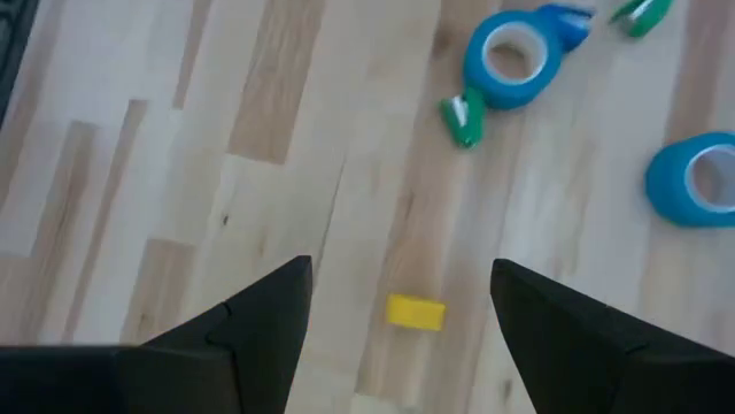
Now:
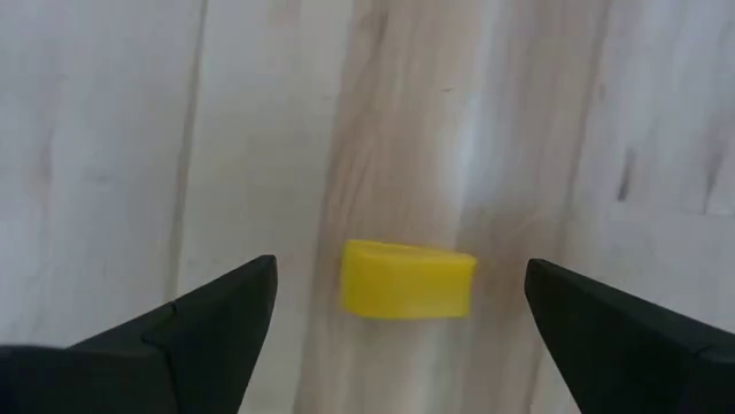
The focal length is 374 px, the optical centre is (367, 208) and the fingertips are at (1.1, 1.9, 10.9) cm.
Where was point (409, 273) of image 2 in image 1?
[416, 308]
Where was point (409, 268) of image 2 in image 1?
[416, 306]
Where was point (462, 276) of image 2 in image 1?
[439, 313]
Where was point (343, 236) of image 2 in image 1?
[388, 291]
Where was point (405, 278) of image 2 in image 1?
[414, 310]
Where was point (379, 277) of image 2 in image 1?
[403, 309]
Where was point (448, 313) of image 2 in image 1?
[433, 328]
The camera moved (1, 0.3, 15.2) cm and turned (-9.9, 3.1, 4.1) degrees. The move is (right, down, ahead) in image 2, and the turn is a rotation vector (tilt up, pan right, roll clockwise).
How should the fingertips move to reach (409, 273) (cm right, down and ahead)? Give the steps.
Match in image 1: (416, 308)
Lens distortion: small
With the camera's turn undone = (416, 308) rotated by (9.9, -3.1, -4.1) degrees = (399, 238)
Parallax in y = 238 - 273 = -35 px
Pixels from centre = 238 - 208 = 30 px
Depth = (focal length * move down - pixels from centre * move ahead) / parallax = (374 * 0.3 - 30 * 15.2) / (-35) = (112.2 - 456) / (-35) = -343.8 / (-35) = 9.8 cm
Right of the camera = (x - centre x) * depth / focal length = (409 - 367) * 9.8 / 374 = 1.1 cm
Down from the camera = (y - centre y) * depth / focal length = (273 - 208) * 9.8 / 374 = 1.7 cm
Offset = (right, down, depth) - fingertips = (1.1, 1.7, 9.8) - (1.1, 1.9, 10.9) = (0.0, -0.2, -1.1) cm
Is that point where the fingertips would close? yes
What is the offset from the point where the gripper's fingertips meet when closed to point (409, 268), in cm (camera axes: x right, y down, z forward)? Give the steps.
Match in image 1: (416, 306)
Lens distortion: small
With the camera's turn undone = (416, 306) rotated by (9.9, -3.1, -4.1) degrees = (399, 236)
Parallax in y = 236 - 268 = -32 px
Pixels from centre = 236 - 208 = 28 px
Depth = (focal length * move down - pixels from centre * move ahead) / parallax = (374 * 0.3 - 28 * 15.2) / (-32) = (112.2 - 425.6) / (-32) = -313.4 / (-32) = 9.8 cm
Right of the camera = (x - centre x) * depth / focal length = (409 - 367) * 9.8 / 374 = 1.1 cm
Down from the camera = (y - centre y) * depth / focal length = (268 - 208) * 9.8 / 374 = 1.6 cm
Offset = (right, down, depth) - fingertips = (1.1, 1.6, 9.8) - (1.1, 1.9, 10.9) = (0.0, -0.3, -1.1) cm
Is that point where the fingertips would close? yes
